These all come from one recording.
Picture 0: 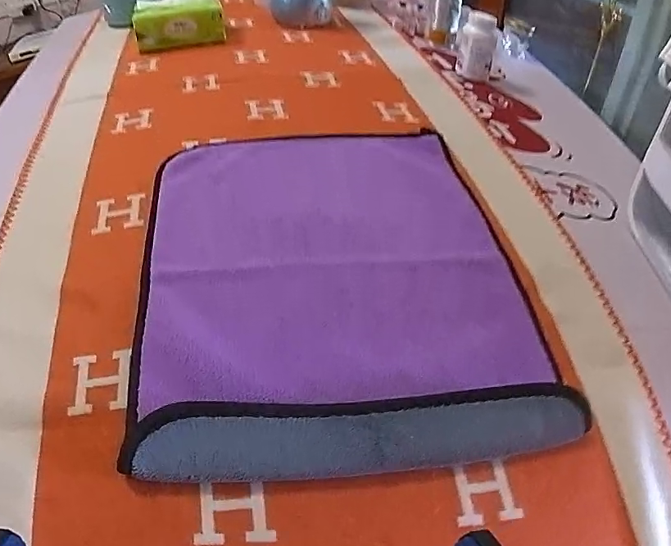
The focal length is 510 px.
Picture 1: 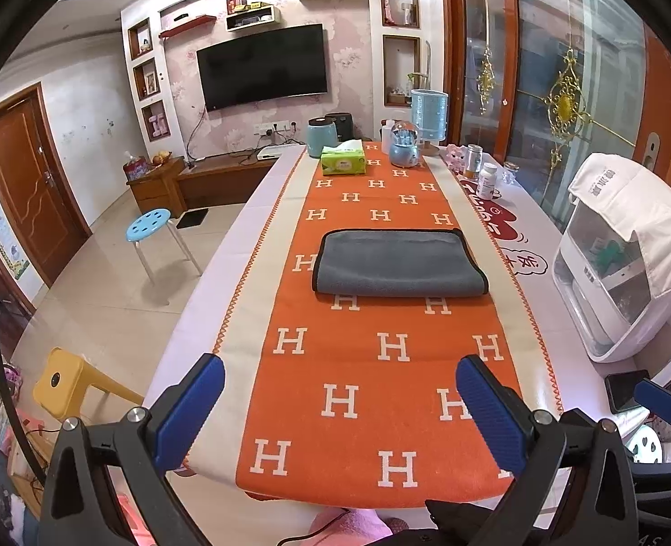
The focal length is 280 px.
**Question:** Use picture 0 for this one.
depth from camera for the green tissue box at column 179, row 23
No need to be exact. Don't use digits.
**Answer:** six hundred sixty-nine millimetres

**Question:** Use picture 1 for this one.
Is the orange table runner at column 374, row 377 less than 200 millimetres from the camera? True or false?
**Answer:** false

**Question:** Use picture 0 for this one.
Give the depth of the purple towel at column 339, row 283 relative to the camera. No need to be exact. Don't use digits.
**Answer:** three hundred sixty-nine millimetres

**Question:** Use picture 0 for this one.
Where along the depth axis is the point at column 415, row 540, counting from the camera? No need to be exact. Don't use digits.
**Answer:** two hundred forty-eight millimetres

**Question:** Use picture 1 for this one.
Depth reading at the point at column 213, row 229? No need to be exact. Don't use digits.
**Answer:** two thousand fifty-six millimetres

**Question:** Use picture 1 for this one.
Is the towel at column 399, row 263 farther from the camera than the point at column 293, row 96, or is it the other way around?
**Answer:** the point at column 293, row 96

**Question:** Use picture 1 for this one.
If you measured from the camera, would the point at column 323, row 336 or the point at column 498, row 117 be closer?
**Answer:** the point at column 323, row 336

